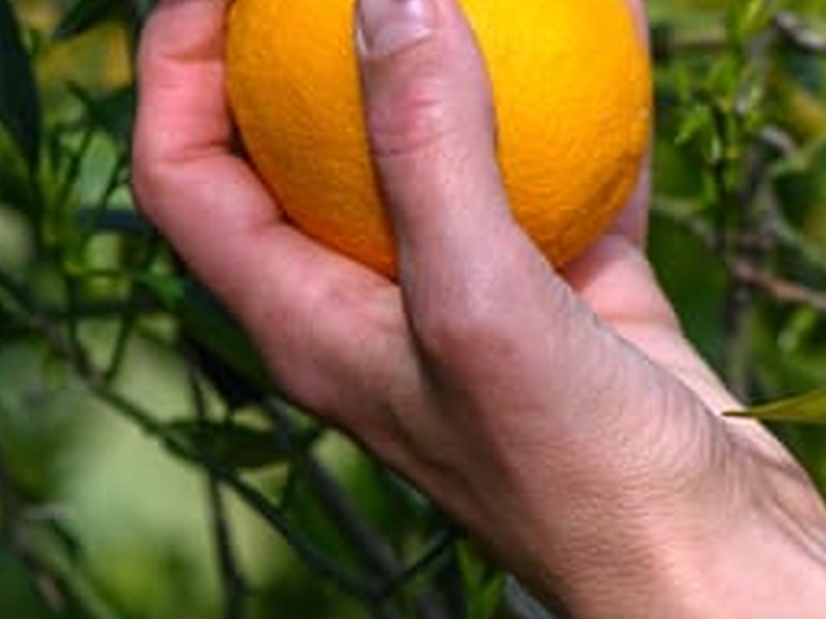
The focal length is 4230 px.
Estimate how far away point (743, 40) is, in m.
0.873
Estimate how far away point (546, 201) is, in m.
0.774
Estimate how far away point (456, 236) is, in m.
0.734
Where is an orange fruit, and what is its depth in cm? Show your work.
Pixel: (514, 27)
Edge pixels: (230, 24), (650, 98)
Apparent size = √((650 − 230)² + (98 − 24)²) = 426 px
Actual size ≈ 7.7 cm
Depth = focal length × actual size ÷ apparent size = 4230 × 7.7 ÷ 426 = 76.5 cm
